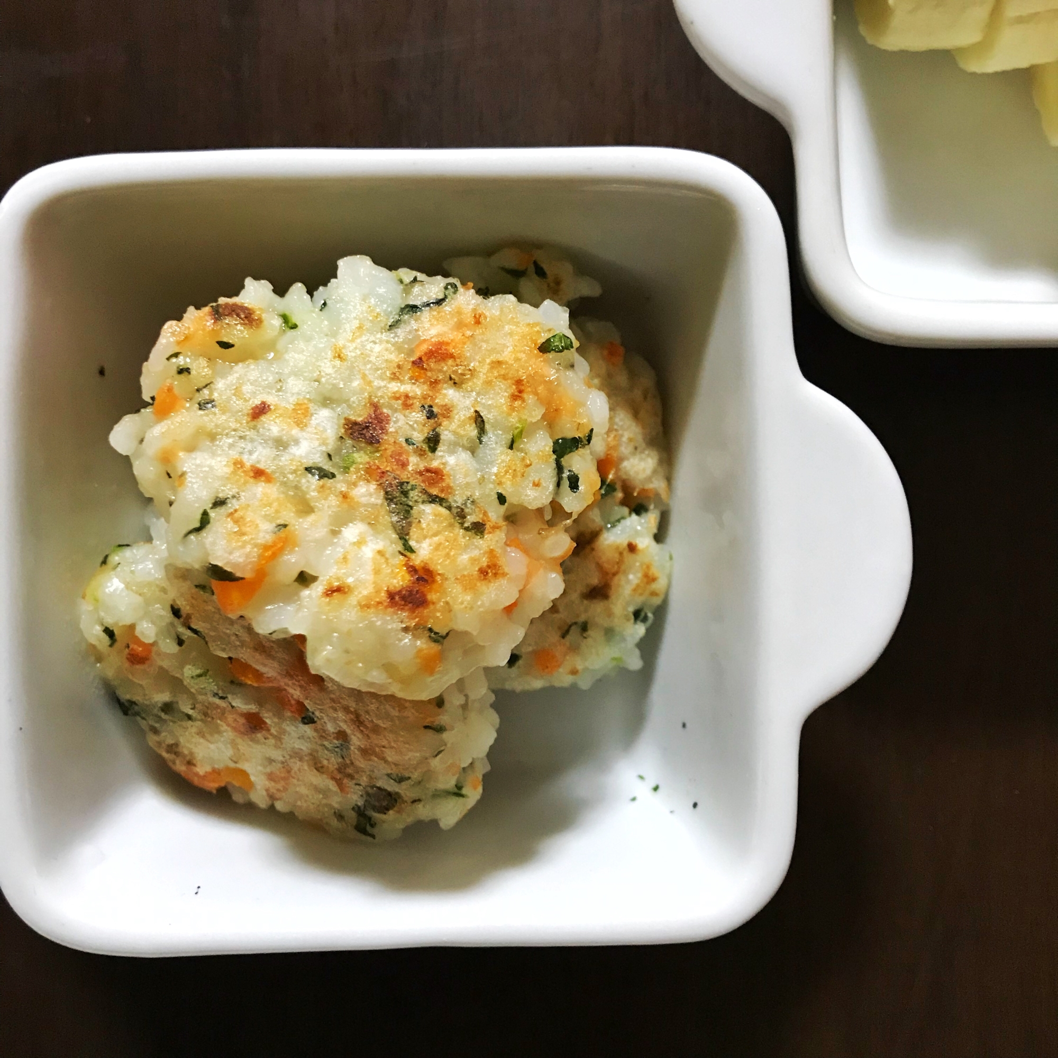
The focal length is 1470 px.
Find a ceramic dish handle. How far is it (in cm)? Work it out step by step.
Position in the image: (832, 550)
Opposite edges: (826, 699), (836, 401)
Span in the image = sqrt((836 - 826)**2 + (699 - 401)**2) = 298 px
Real span ~ 3.7 cm
Distance = focal length * real span / span in the image = 1470 * 3.7 / 298 = 18.3 cm
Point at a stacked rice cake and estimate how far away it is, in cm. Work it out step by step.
Position in the image: (377, 533)
Opposite edges: (162, 753), (598, 288)
Span in the image = sqrt((598 - 162)**2 + (753 - 288)**2) = 637 px
Real span ~ 8.0 cm
Distance = focal length * real span / span in the image = 1470 * 8.0 / 637 = 18.5 cm
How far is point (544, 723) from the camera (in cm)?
21.9
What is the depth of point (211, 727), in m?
0.196
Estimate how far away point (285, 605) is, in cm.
17.5
